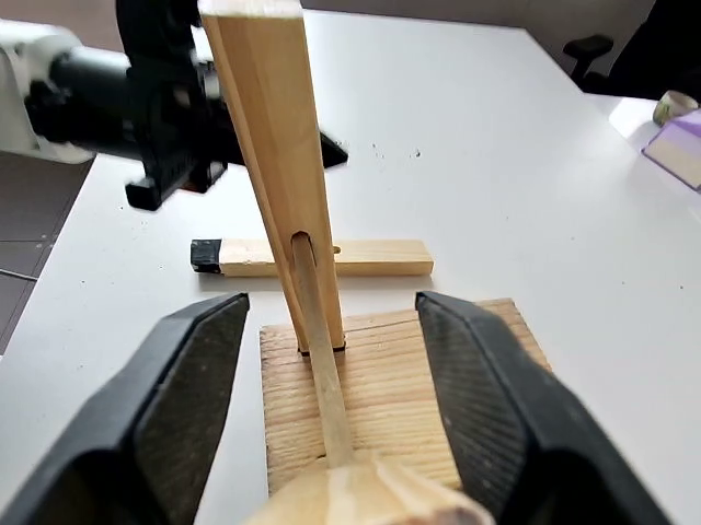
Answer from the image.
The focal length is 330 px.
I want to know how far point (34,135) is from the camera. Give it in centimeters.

16.7

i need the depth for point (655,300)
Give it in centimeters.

35.7

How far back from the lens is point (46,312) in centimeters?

28.2

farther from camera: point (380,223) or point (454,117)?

point (454,117)

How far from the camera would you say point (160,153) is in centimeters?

16.2

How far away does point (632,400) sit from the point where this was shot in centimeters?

29.2

